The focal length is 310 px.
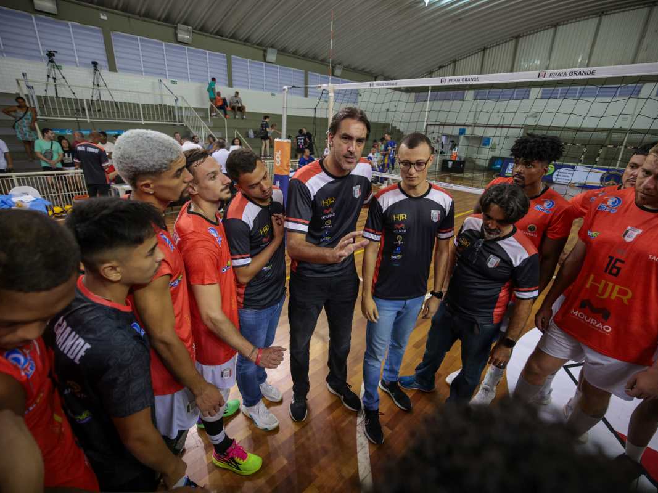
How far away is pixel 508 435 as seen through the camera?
0.38m

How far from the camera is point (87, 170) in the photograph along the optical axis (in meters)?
6.43

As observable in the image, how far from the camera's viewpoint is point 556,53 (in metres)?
15.2

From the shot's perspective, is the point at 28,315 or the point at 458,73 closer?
the point at 28,315

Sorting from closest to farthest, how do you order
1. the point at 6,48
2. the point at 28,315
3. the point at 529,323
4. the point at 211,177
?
the point at 28,315 → the point at 211,177 → the point at 529,323 → the point at 6,48

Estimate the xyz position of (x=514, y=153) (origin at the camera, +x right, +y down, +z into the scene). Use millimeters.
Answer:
(1495, -747, 2437)

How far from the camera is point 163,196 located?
5.14 feet

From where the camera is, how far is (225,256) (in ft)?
5.72

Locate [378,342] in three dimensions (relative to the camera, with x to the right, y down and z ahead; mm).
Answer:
(363, 699, 2236)

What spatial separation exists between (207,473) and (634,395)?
259 cm

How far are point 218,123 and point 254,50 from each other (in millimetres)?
4013

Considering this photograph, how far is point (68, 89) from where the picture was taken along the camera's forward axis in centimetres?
1053

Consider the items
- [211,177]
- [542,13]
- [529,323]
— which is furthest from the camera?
[542,13]

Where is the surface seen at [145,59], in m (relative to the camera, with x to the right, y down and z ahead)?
(-7.08, -7.25, 12.09)

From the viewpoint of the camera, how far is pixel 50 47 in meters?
10.2

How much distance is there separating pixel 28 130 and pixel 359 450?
12.1 meters

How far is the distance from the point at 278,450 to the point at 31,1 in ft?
48.1

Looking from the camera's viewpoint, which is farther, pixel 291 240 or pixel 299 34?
pixel 299 34

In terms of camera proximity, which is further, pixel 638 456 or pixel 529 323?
pixel 529 323

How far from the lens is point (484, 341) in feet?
7.01

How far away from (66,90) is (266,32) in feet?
26.5

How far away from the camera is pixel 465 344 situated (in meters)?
2.17

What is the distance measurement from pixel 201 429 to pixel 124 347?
67.5 inches
